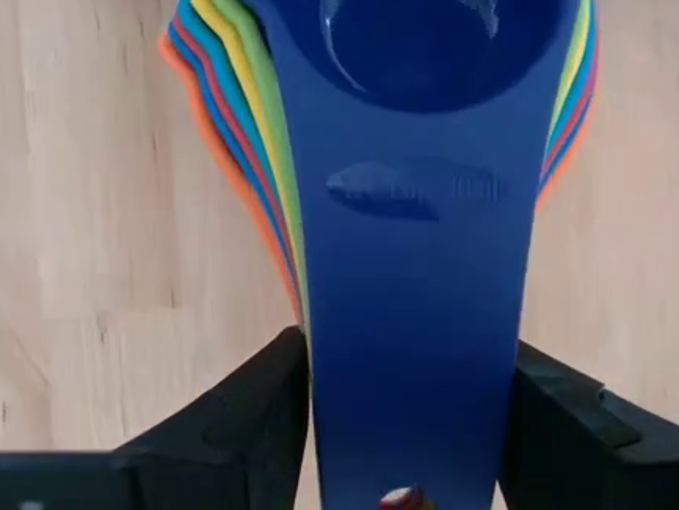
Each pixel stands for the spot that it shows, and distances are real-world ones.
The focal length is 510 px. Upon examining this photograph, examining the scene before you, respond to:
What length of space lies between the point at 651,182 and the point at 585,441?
0.121m

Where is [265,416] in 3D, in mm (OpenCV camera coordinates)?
(-10, 22, 69)

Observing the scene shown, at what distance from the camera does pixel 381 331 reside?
77mm

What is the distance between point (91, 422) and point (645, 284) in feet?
0.587

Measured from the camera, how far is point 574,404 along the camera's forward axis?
69 millimetres

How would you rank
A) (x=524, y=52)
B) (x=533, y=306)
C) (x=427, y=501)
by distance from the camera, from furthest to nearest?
1. (x=533, y=306)
2. (x=427, y=501)
3. (x=524, y=52)

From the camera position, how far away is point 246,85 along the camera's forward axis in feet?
0.261

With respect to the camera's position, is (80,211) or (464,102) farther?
(80,211)

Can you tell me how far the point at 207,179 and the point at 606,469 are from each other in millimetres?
134

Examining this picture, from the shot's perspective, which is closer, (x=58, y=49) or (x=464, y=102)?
(x=464, y=102)

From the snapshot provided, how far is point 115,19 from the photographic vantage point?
0.162 meters

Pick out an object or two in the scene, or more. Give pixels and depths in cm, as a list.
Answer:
- stacked handles [416,286]: 7.4 cm

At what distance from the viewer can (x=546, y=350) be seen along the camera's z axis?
0.156 meters

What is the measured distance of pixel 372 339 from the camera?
7.7 cm

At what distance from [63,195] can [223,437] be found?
5.18 inches

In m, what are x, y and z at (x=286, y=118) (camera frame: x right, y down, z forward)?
(-0.007, -0.018, 0.069)

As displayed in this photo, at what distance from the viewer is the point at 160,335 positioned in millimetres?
161

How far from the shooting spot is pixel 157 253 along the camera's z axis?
6.35 inches
